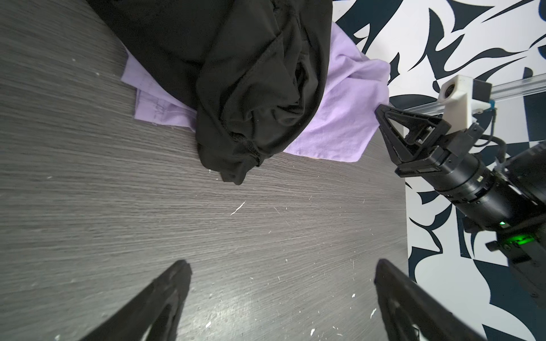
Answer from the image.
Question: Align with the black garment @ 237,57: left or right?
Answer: left

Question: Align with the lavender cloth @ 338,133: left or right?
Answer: right

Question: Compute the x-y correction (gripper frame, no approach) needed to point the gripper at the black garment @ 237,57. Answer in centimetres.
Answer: left by 3.2, then up by 9.1

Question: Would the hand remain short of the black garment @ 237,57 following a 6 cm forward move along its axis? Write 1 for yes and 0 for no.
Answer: 1

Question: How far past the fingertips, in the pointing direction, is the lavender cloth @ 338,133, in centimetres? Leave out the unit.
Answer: 21.0

